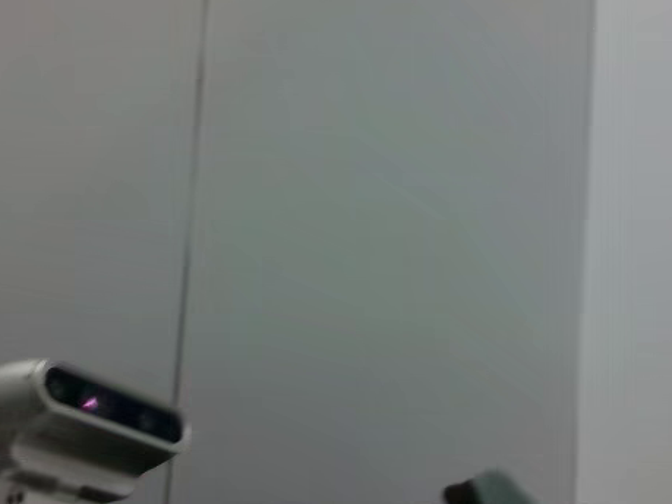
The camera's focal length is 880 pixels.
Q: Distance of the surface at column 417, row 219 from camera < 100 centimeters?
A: yes
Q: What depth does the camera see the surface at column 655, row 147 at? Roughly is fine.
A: approximately 77 centimeters
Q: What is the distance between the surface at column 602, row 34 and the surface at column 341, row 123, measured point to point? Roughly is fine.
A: approximately 29 centimeters
